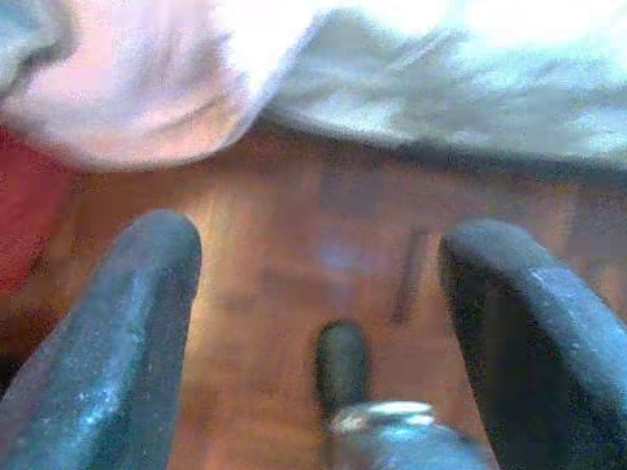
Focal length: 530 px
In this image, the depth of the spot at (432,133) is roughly 0.441 metres.
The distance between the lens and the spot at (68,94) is 0.279 metres.
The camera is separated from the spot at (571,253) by 0.685 metres.
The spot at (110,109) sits 0.295 metres from the camera.
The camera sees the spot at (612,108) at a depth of 0.351 metres.
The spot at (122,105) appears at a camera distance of 0.291 metres.
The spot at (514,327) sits 0.075 metres from the camera.
